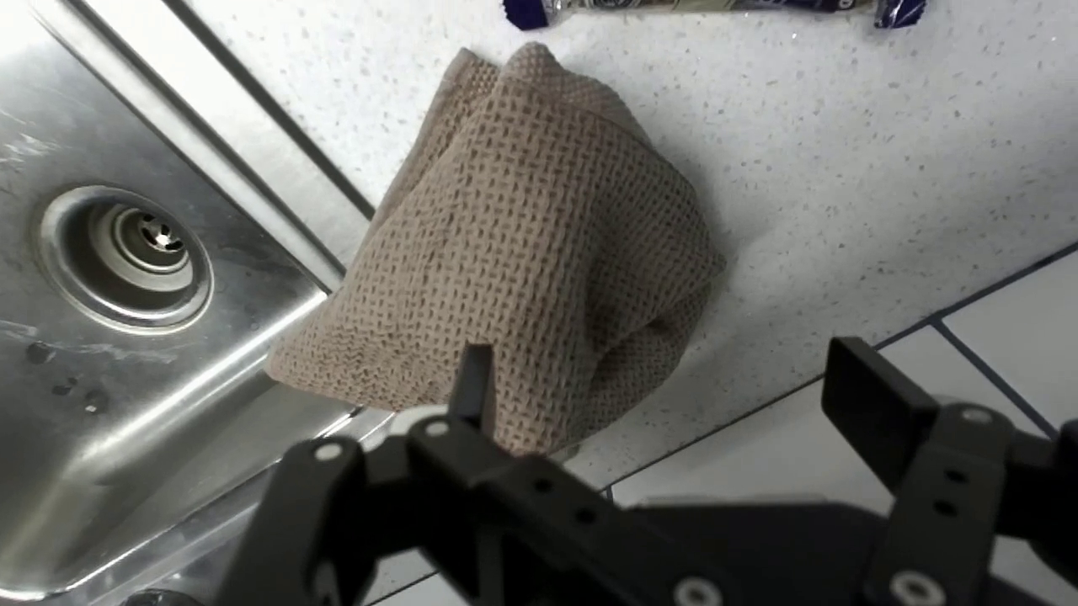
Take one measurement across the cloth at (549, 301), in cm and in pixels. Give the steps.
True size: about 14.8 cm
Opposite edges: (384, 197), (668, 376)
Size in pixels = sqrt((668 - 384)^2 + (376 - 197)^2) = 336 px
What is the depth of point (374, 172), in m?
0.271
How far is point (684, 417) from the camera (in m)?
0.353
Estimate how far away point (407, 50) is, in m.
0.246
